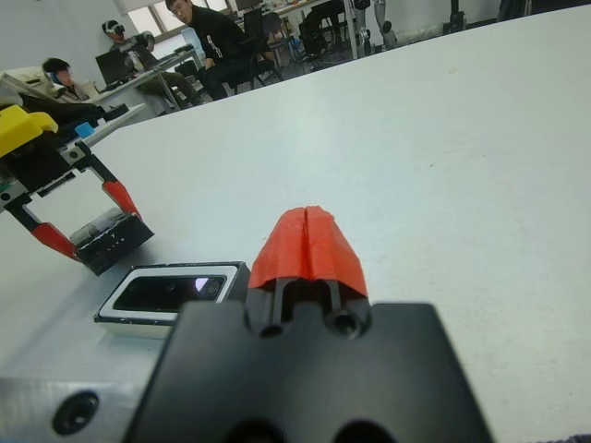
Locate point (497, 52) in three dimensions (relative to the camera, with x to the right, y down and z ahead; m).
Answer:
(0.251, -0.245, 0.354)

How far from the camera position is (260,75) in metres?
2.142

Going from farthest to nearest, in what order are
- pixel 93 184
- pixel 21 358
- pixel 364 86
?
pixel 93 184 > pixel 364 86 > pixel 21 358

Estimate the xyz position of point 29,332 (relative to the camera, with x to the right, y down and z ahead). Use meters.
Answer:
(-0.238, 0.081, 0.231)

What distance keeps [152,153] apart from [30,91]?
2.875 ft

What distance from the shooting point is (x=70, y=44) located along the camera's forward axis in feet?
7.284

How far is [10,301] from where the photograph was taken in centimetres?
28.3

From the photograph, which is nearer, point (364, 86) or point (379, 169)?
point (379, 169)

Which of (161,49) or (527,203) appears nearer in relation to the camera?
(527,203)

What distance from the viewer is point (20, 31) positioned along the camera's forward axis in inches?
74.61

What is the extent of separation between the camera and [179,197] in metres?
0.334

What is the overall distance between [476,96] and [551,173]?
0.152 meters

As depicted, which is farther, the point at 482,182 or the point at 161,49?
the point at 161,49

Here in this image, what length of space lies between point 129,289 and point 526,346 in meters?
0.232

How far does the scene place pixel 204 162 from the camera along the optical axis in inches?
15.56

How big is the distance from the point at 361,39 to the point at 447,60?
89.57 inches

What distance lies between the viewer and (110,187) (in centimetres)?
24.2

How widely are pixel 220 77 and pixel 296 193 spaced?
7.132 feet

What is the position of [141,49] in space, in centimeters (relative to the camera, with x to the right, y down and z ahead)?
(-120.3, -140.1, 200.6)

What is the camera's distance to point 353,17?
2.157m

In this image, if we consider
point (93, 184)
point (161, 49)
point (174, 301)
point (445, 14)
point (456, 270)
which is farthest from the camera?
point (161, 49)

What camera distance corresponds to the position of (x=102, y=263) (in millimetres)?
231

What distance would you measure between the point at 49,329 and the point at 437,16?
2.893 m
